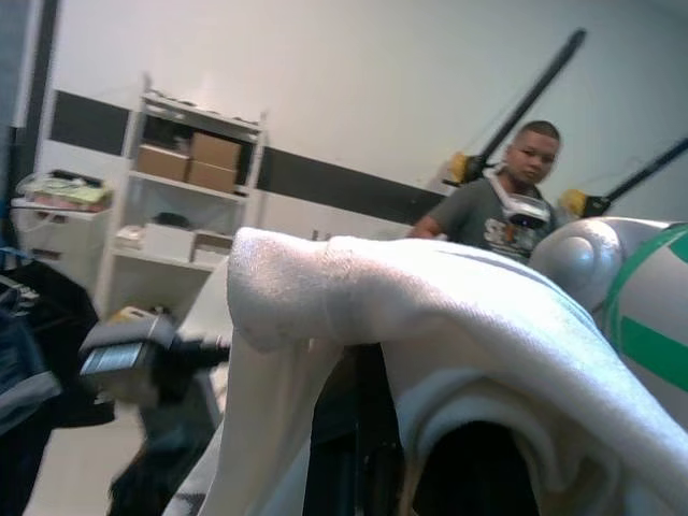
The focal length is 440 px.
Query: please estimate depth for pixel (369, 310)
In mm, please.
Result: The camera is 72 mm from pixel (369, 310).
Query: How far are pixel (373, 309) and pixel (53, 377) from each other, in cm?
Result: About 81.5 cm.
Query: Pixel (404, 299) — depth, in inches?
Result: Somewhere near 2.7 in.
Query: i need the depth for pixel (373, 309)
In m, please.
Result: Depth: 0.071 m.
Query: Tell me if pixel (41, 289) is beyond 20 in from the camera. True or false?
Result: True.
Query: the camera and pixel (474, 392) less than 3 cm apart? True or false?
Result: False.
